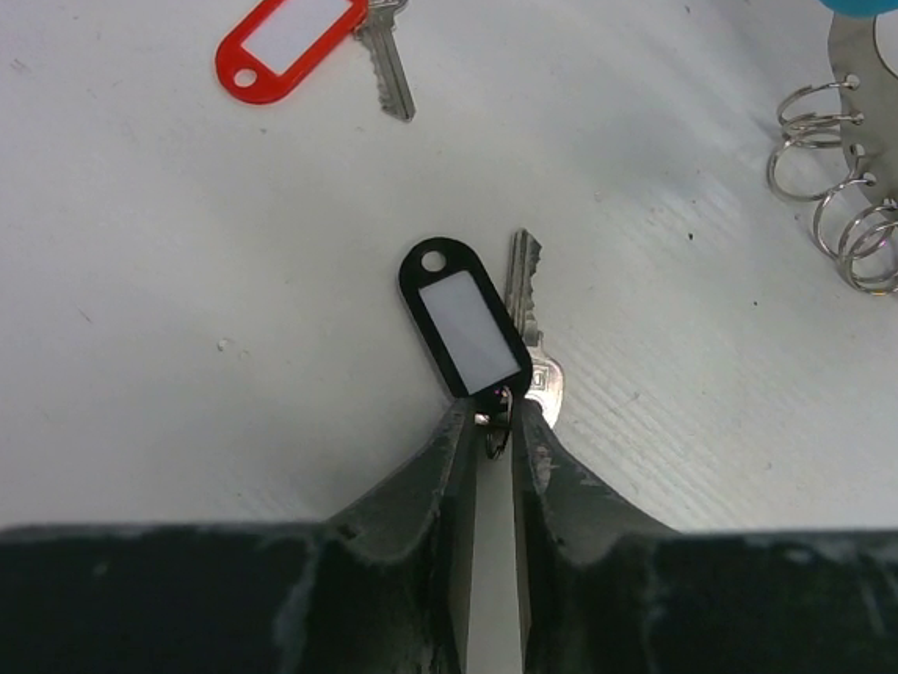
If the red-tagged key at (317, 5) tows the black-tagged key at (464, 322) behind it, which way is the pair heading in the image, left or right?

left

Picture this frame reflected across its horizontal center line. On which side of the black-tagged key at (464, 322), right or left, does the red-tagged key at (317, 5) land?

left

